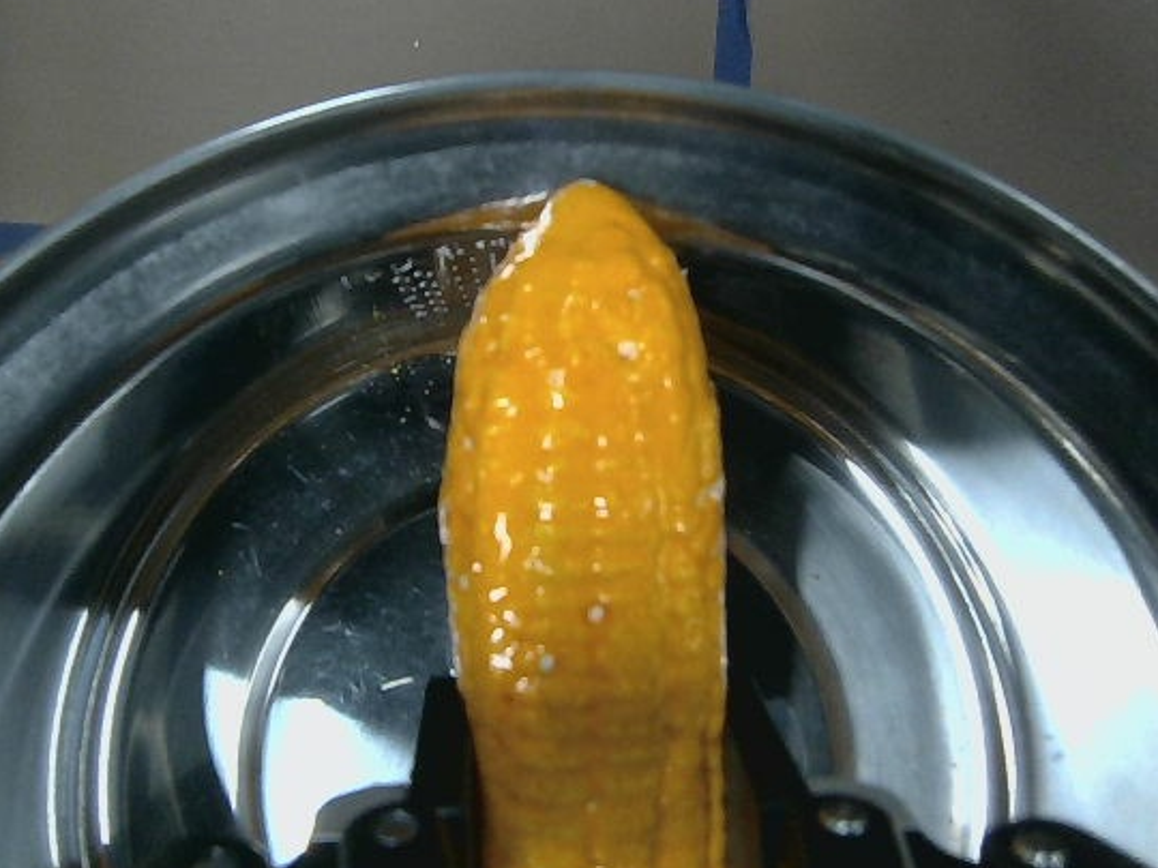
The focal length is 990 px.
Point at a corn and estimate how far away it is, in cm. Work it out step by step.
Position in the image: (584, 506)
Endpoints: (443, 541), (726, 534)
Span in pixels = sqrt((726 - 443)^2 + (541 - 534)^2) = 283 px
Actual span: about 4.2 cm
Depth = focal length * actual span / span in pixels = 990 * 4.2 / 283 = 14.7 cm
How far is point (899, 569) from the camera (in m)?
0.213
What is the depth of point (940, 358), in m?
0.175
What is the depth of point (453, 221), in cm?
17.4
